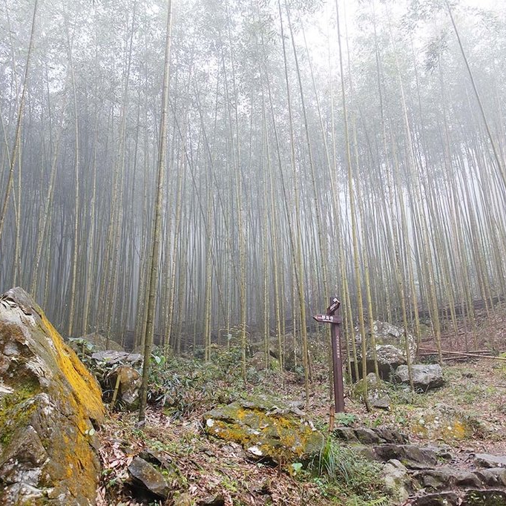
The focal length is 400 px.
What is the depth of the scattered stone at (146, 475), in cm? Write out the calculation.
Edges: (128, 465), (169, 492)
True size ≈ 23.3 cm
Size in the image = √((169 - 128)² + (492 - 465)²) = 49 px
Distance from the camera = focal length · true size / size in the image = 400 · 23.3 / 49 = 190.2 cm
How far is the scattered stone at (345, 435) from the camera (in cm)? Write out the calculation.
Edges: (333, 434), (355, 434)
True size ≈ 19.3 cm
Size in the image = 355 - 333 = 22 px
Distance from the camera = focal length · true size / size in the image = 400 · 19.3 / 22 = 350.9 cm
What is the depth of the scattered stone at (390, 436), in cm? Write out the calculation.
Edges: (372, 429), (409, 441)
True size ≈ 34.8 cm
Size in the image = √((409 - 372)² + (441 - 429)²) = 39 px
Distance from the camera = focal length · true size / size in the image = 400 · 34.8 / 39 = 356.9 cm
